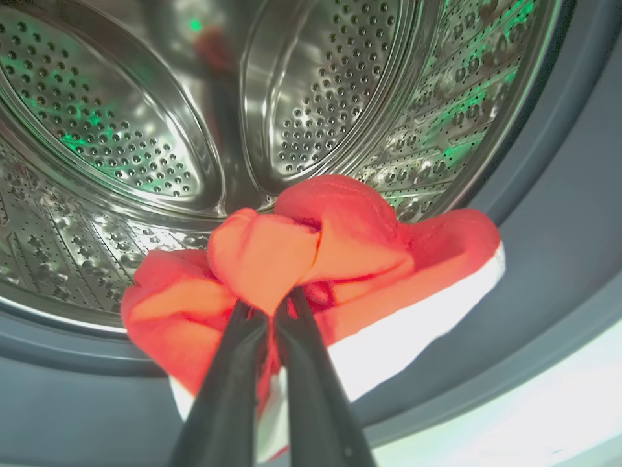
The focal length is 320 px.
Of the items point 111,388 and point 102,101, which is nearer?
point 111,388

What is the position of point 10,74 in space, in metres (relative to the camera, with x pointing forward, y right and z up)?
(0.314, -0.338, 0.182)

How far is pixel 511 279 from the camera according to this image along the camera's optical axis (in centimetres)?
13.3

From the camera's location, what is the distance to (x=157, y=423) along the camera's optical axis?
14.4 cm

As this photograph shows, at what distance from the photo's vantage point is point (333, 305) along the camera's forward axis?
0.334 ft

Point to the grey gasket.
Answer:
(570, 161)

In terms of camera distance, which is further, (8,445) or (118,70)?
(118,70)

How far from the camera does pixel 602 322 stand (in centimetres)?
11.6

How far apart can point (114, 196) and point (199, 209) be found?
0.119 m

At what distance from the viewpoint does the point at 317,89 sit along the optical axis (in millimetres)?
399

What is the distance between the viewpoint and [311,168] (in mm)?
455

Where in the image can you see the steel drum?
(115, 130)

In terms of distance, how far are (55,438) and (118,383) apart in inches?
1.50

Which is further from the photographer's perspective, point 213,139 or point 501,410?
point 213,139

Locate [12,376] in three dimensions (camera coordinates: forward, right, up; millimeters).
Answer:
(129, -144, -69)

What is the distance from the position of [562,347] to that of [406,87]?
36.2cm

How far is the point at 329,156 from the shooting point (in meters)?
0.446

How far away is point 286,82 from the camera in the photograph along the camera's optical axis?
385 mm

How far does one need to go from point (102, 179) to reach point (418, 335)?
0.449 metres
